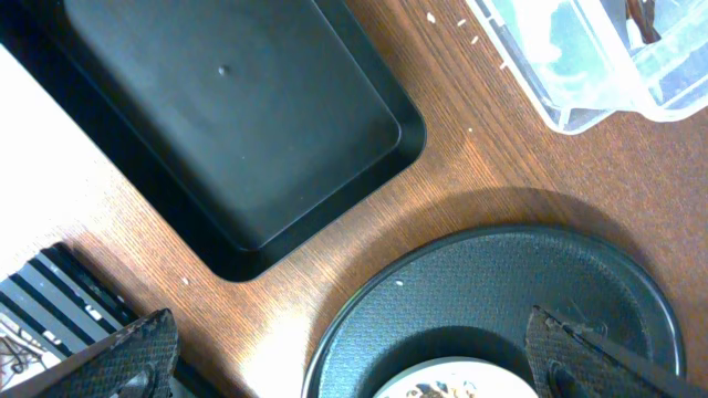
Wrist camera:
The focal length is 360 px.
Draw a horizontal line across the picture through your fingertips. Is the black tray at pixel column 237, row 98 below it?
No.
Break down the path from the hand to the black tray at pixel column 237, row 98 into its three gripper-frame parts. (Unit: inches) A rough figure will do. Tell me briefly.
It's 4 inches left, 1 inch up and 8 inches forward.
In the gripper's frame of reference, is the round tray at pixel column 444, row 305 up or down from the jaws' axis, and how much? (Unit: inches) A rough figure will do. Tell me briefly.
It's 6 inches down in the gripper's frame.
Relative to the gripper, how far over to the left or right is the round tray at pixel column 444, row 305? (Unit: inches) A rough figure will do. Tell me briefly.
Should be 3 inches right.
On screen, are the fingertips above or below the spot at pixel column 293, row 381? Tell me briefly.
In the photo, the fingertips are above the spot at pixel column 293, row 381.
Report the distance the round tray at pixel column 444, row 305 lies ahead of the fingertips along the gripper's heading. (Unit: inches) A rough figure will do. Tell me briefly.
Roughly 7 inches.
